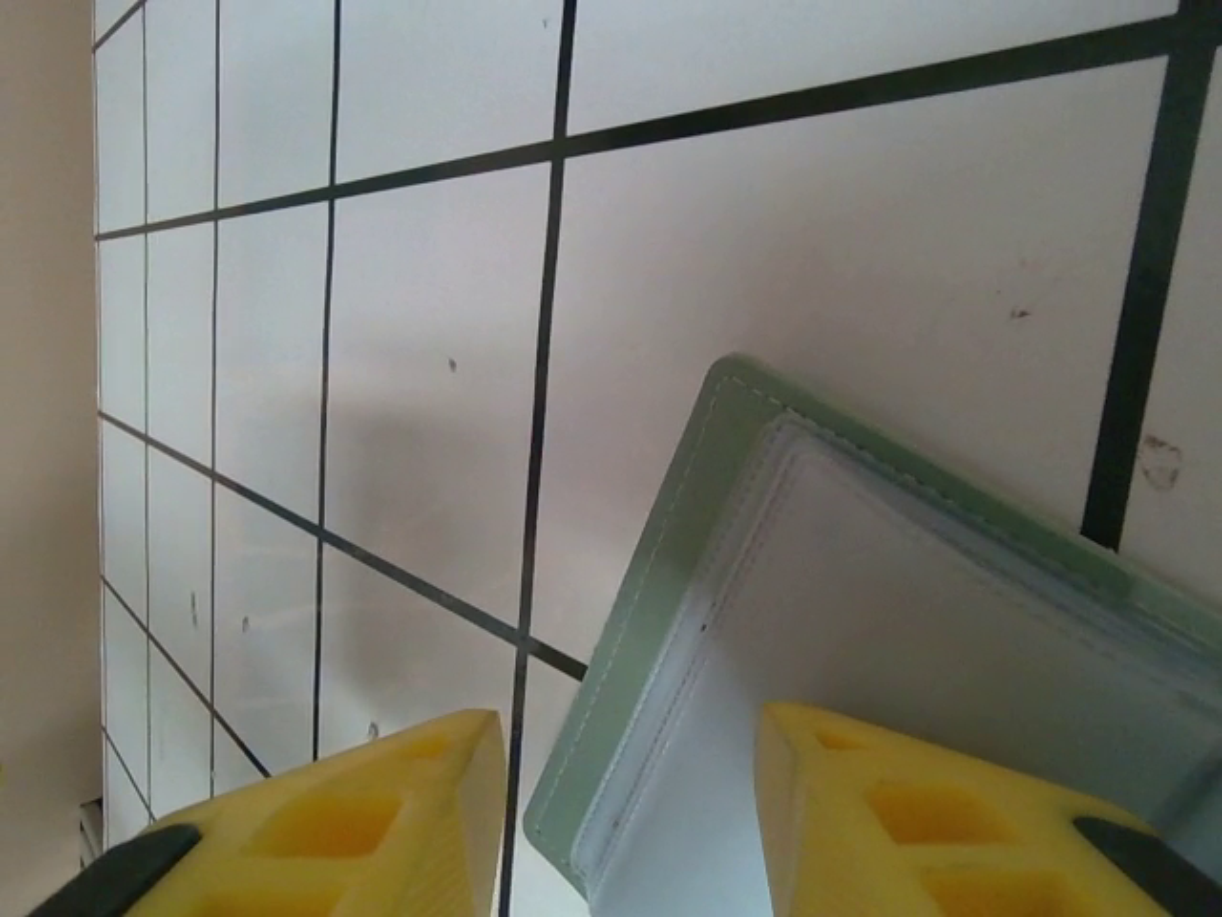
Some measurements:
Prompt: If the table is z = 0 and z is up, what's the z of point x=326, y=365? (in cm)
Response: It's 0.0 cm up.

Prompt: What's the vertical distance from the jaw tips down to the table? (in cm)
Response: The drop is 3.3 cm.

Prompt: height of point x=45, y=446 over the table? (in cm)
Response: Its height is 2.0 cm.

